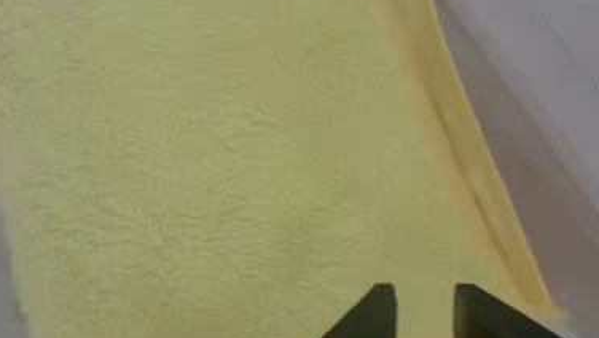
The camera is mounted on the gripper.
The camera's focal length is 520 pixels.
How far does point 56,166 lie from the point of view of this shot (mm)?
173 mm
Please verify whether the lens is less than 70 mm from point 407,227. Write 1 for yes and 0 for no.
0
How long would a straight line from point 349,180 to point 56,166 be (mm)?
92 mm
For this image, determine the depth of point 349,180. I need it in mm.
174 mm
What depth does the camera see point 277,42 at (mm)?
184 mm
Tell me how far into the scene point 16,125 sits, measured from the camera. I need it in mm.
176 mm
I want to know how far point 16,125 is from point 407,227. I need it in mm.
127 mm
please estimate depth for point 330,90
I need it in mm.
180 mm
